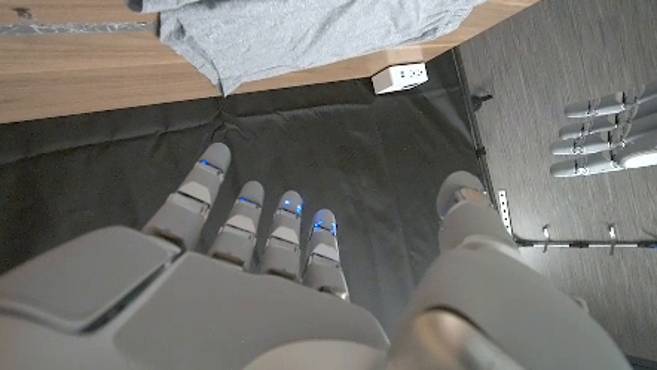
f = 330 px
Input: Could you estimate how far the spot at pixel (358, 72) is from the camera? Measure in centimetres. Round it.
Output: ~80 centimetres.
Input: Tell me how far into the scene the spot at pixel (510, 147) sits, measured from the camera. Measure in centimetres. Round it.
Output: ~194 centimetres.
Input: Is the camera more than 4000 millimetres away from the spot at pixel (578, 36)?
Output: No.
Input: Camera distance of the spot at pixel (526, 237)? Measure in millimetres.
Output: ~1967 millimetres.
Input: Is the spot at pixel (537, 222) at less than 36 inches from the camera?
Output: No.
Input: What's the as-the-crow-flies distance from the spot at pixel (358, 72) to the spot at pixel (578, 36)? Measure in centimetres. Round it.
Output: ~141 centimetres.
